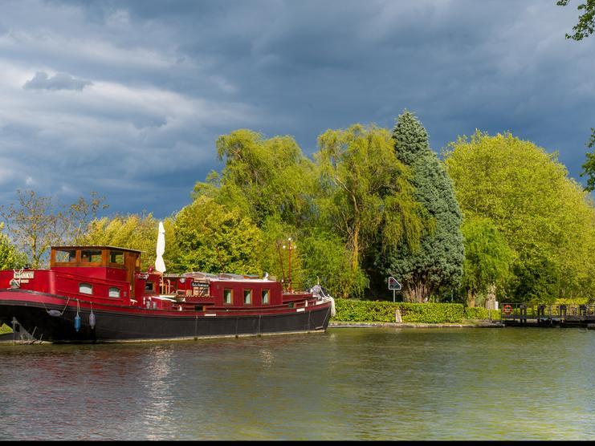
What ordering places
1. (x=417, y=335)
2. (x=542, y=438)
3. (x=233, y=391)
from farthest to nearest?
1. (x=417, y=335)
2. (x=233, y=391)
3. (x=542, y=438)

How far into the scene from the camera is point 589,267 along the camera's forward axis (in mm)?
60074

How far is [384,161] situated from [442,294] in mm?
11317

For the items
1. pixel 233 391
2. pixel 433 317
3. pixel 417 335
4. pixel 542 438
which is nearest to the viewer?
pixel 542 438

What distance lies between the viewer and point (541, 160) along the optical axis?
2322 inches

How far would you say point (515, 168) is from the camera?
56.9 metres

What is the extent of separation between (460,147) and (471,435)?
5032 cm

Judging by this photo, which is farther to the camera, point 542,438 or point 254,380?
point 254,380

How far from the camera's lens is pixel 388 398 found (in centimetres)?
1536

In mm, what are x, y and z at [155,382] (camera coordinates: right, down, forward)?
(-3404, 3812, 17207)

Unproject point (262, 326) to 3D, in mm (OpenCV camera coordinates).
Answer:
(-1710, 5102, 35474)

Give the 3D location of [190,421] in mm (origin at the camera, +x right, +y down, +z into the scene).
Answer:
(-1826, 3393, 12313)

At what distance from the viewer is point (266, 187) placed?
47810 millimetres

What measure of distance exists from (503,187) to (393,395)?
4324 cm

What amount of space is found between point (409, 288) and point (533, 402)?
3428cm

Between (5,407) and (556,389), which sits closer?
(5,407)

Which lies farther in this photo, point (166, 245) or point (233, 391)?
point (166, 245)

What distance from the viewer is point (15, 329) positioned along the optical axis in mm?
25932

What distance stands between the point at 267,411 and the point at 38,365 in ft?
30.6

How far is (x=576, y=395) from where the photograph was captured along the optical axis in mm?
16600

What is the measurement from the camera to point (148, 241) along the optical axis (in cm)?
4288

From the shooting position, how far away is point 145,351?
2521cm

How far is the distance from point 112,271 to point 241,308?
7295 mm
